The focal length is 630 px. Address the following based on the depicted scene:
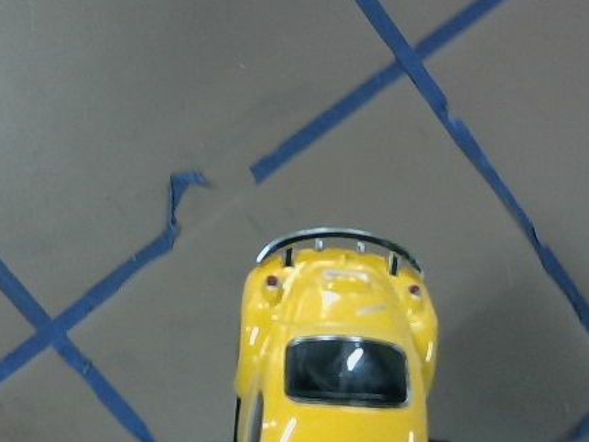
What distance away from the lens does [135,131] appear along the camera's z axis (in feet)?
1.077

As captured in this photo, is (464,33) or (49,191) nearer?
(49,191)

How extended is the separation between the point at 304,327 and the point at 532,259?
0.252 metres

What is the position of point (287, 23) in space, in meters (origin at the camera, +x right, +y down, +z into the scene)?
(-0.004, -0.103, 0.334)

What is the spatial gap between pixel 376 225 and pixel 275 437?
8.92 inches

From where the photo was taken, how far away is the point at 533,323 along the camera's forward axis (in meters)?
0.362

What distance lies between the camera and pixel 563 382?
36.7cm

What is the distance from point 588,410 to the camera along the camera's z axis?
37.0 cm

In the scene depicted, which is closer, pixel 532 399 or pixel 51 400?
pixel 51 400

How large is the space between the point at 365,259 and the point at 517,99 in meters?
0.230

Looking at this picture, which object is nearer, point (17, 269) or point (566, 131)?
point (17, 269)

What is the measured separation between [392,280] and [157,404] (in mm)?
221

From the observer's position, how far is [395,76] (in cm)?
34.3

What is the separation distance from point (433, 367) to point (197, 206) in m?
0.203

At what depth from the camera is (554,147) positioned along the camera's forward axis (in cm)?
35.6

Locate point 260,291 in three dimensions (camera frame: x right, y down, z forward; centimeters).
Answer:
(-0.9, 1.8, 16.0)

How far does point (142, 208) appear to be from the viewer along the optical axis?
331 mm

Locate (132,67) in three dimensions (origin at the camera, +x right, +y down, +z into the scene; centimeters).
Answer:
(-8.3, -7.9, 32.6)

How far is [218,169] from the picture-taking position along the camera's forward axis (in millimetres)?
335

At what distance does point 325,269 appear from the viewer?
0.157 metres
